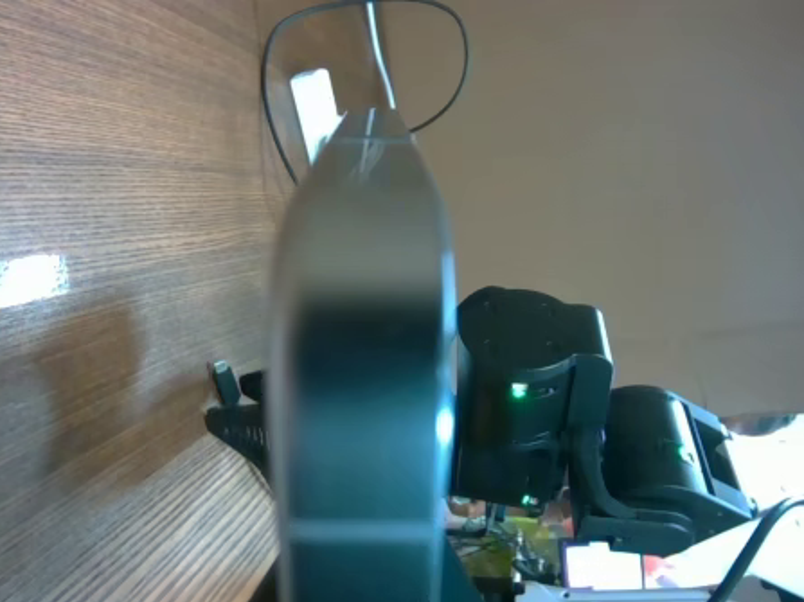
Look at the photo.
Looking through the camera, the phone at [360, 360] is about 2 in away.
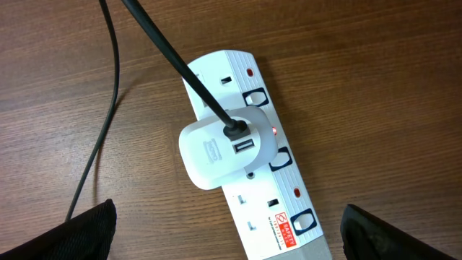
Looking through the camera, the white adapter is about 6 in away.
